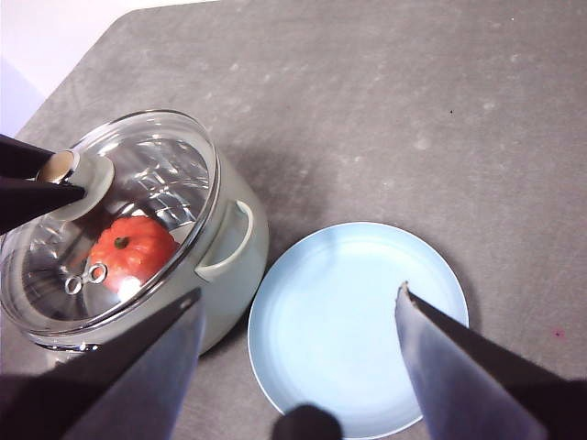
1. Work out how far the gripper fingertips are from the pumpkin.
A) 46.2 cm
B) 20.5 cm
C) 30.7 cm
D) 69.4 cm
C
2. Compared with the jaws, is the blue plate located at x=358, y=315 on the left or the right?
A) right
B) left
A
3. How far must the jaws travel forward to reach the level of the blue plate?
A) 7.9 cm
B) 15.6 cm
C) 21.9 cm
D) 11.1 cm
C
4. Based on the hand-eye camera, up or down to aim at the blue plate?
A) down
B) up
A
